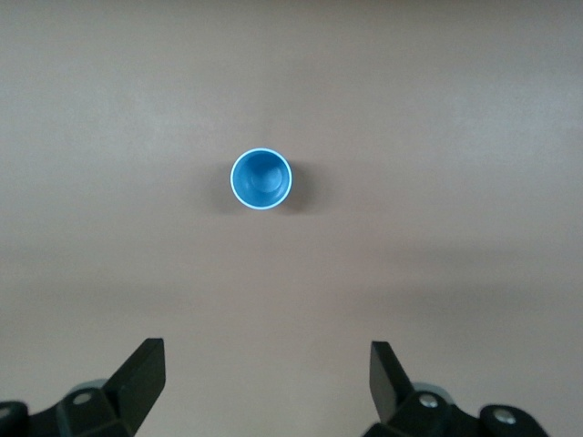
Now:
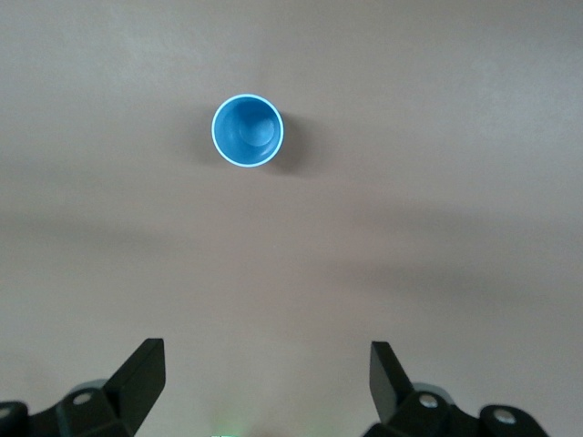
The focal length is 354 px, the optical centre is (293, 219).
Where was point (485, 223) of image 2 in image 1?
[482, 235]
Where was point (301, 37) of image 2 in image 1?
[295, 97]
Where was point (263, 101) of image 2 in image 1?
[272, 152]
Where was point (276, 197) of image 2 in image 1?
[290, 235]
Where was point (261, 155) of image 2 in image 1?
[274, 198]
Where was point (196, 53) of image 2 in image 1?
[209, 121]
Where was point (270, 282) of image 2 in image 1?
[293, 315]
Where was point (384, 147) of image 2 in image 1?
[380, 178]
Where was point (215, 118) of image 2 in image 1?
[233, 171]
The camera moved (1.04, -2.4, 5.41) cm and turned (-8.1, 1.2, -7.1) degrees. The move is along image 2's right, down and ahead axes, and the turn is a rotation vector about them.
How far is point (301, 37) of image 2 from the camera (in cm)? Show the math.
Match in image 1: (295, 97)
Lens distortion: small
Without the rotation = (295, 97) rotated by (8.1, -1.2, 7.1) degrees = (307, 39)
Parallax in x = 307 - 301 = 6 px, too small to triangulate
Depth by eye: about 45.2 cm
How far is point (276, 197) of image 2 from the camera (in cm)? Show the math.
Match in image 1: (290, 235)
Lens distortion: small
Without the rotation = (290, 235) rotated by (8.1, -1.2, 7.1) degrees = (284, 184)
Parallax in y = 184 - 197 = -13 px
Pixels from centre = 184 - 219 = -35 px
Depth = (focal length * move down - pixels from centre * move ahead) / parallax = (354 * (-2.4) - (-35) * 5.41) / (-13) = (-849.6 - (-189.35)) / (-13) = -660.25 / (-13) = 50.8 cm
